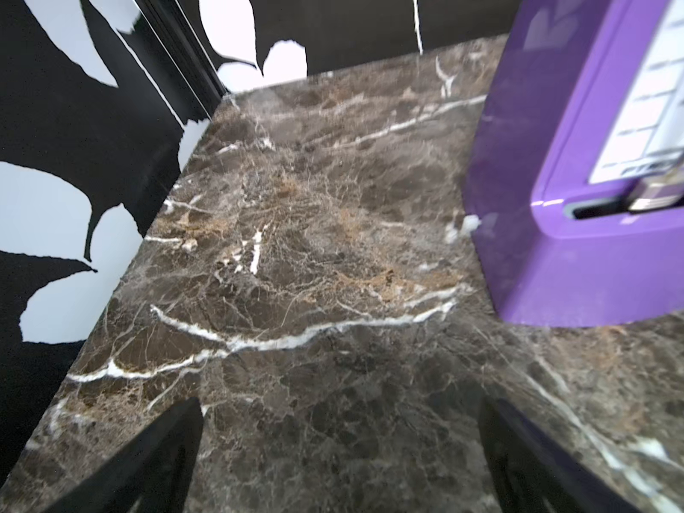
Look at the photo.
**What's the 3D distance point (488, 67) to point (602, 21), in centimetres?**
Approx. 24.3 cm

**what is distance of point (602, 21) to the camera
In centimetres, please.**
Approx. 7.7 cm

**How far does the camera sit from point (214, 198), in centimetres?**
Approx. 27.7 cm

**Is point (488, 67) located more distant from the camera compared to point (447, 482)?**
Yep

